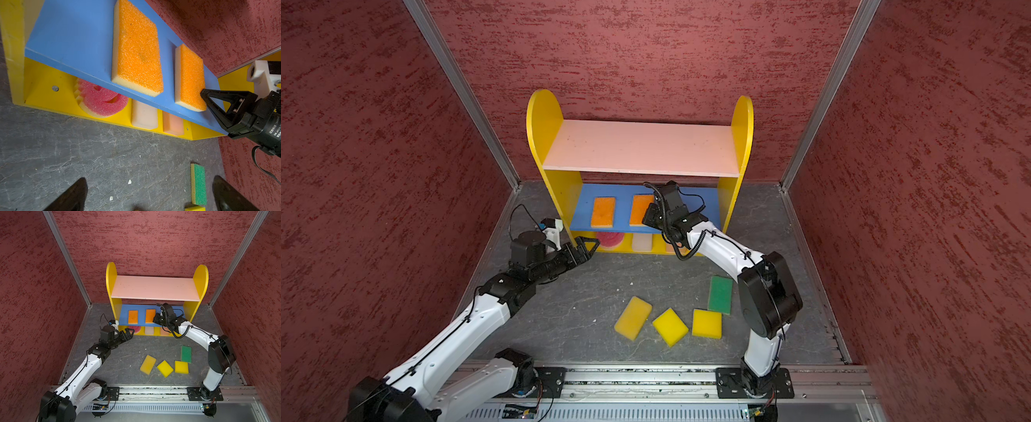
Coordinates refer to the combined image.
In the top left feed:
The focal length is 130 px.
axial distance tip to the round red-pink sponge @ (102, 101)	6 inches
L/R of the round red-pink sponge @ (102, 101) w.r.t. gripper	left
